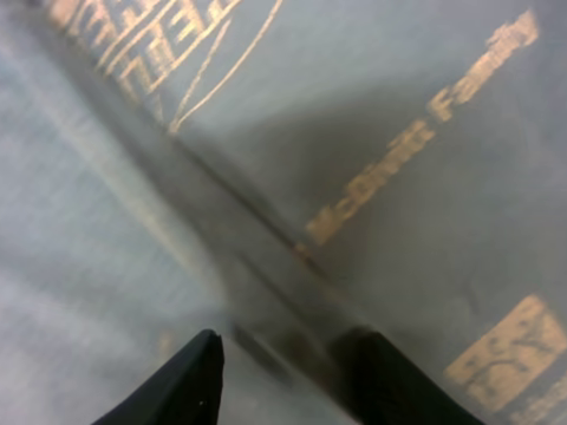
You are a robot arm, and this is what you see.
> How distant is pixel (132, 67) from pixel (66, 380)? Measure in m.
0.090m.
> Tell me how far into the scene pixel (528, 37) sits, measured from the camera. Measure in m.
0.093m.
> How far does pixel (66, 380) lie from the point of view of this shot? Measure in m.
0.109m.
